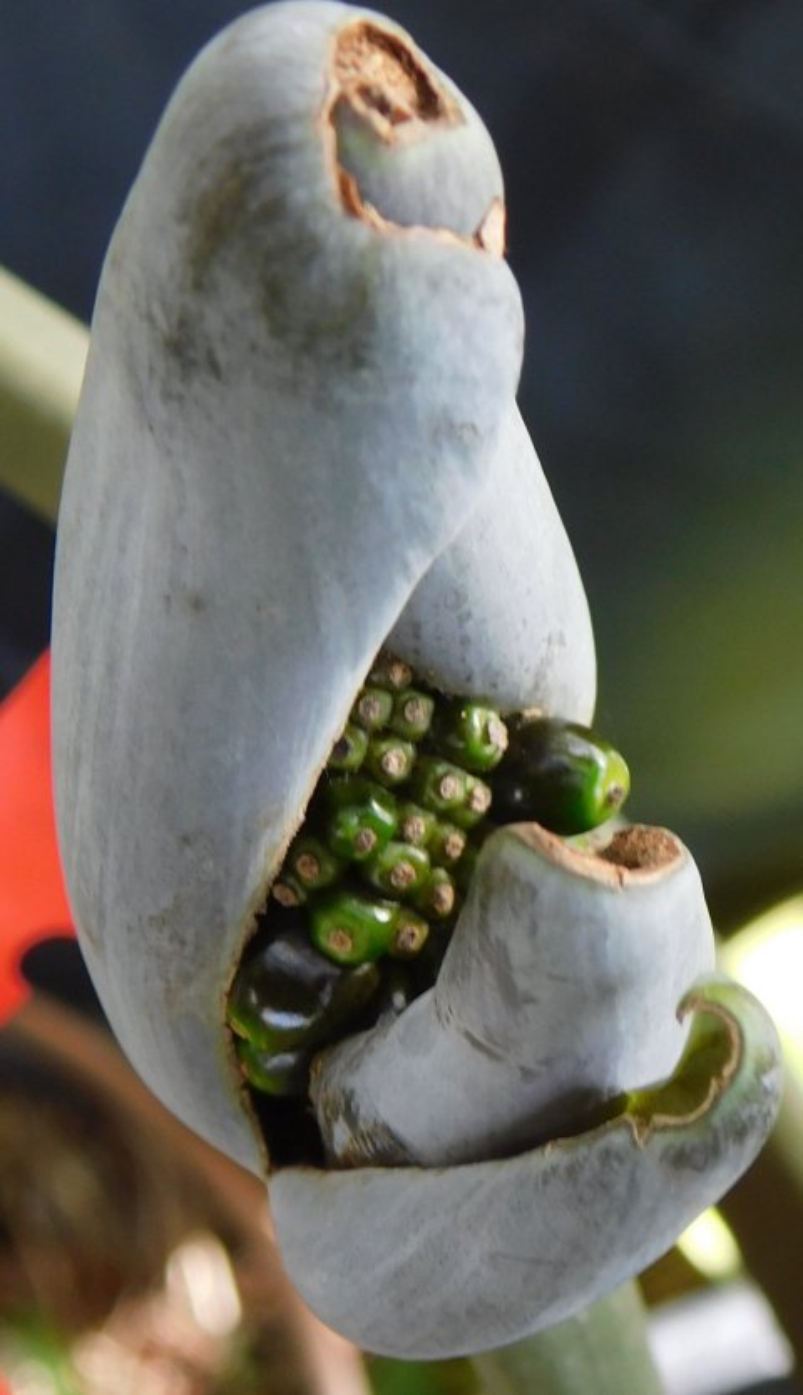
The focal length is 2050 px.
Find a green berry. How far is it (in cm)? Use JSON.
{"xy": [352, 925], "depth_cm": 14.2}
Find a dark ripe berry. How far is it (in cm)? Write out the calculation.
Position in the image: (293, 991)
Edge pixels: (228, 1006), (377, 974)
Size in pixels = √((377 − 228)² + (1006 − 974)²) = 152 px
Physical size ≈ 1.1 cm
Distance = focal length × physical size / size in pixels = 2050 × 1.1 / 152 = 14.8 cm
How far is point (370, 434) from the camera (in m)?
0.124
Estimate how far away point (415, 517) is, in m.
0.126
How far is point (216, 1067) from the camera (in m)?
0.153
